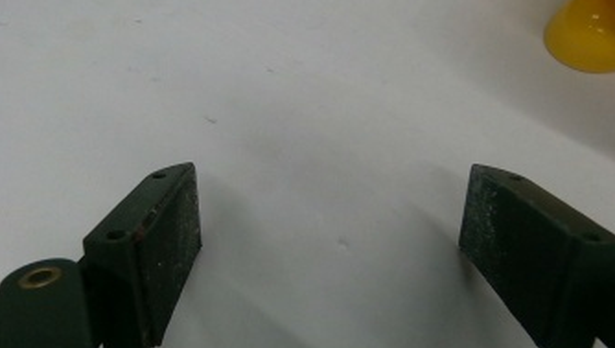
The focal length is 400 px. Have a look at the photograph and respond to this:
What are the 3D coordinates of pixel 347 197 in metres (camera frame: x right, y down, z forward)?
(0.011, 0.007, 0.114)

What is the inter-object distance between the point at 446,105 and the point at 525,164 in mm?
30

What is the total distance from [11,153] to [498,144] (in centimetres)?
14.7

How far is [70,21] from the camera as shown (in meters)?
0.143

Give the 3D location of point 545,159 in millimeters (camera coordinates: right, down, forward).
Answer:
(73, -5, 124)

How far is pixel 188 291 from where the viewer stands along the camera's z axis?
99 mm

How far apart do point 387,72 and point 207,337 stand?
0.100 meters

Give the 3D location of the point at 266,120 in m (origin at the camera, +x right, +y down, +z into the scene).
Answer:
(-0.013, -0.017, 0.125)

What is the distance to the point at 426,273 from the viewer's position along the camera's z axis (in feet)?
0.344

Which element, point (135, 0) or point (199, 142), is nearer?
point (199, 142)

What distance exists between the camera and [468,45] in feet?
0.479

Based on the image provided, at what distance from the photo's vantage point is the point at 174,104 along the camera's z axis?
127 millimetres

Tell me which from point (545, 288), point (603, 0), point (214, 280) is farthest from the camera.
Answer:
point (603, 0)

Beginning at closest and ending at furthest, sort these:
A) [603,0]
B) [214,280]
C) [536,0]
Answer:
[214,280]
[603,0]
[536,0]

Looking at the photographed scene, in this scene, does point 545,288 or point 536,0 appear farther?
point 536,0

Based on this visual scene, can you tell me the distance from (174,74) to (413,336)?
10.7cm

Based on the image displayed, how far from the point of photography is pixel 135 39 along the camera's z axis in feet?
0.459

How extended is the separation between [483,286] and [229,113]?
88mm

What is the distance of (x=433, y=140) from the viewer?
0.125m

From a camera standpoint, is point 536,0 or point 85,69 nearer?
point 85,69

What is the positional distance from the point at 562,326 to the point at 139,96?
0.125 meters

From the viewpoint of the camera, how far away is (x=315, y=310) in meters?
0.099

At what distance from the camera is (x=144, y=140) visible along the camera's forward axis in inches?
4.73
